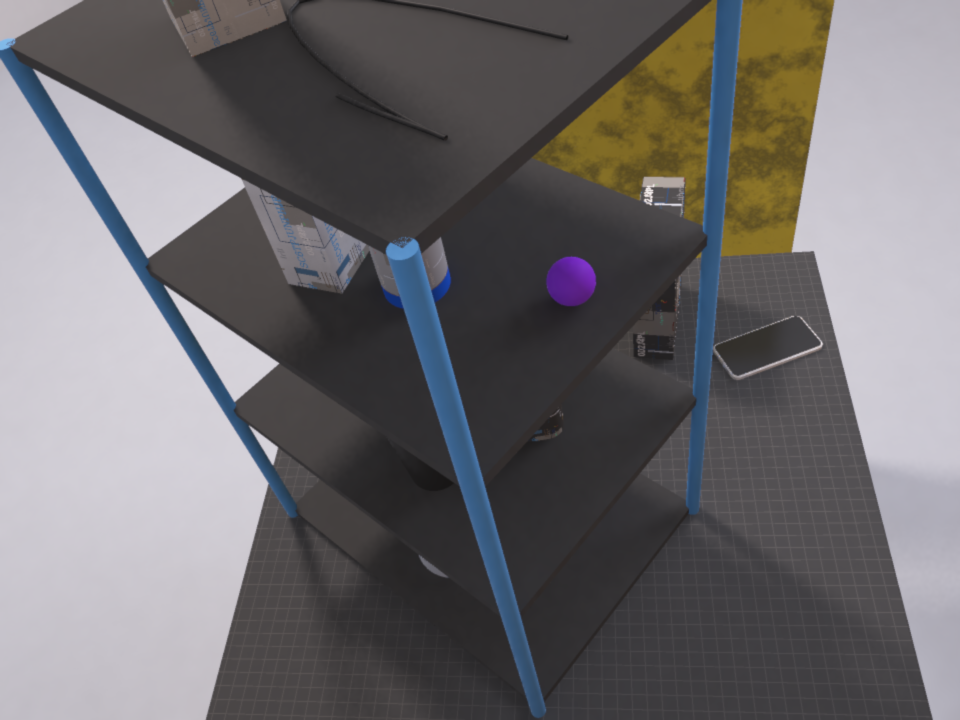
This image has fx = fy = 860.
The spot at (62,290) has a depth from the camera of 2.86 meters.
The phone at (767,347) is at a depth of 1.23 meters.
The ball at (571,281) is at a depth of 0.68 meters.
The segment joining the phone at (767,347) and the ball at (571,281) has a length of 0.65 meters.
The spot at (577,566) is at a depth of 1.06 meters.
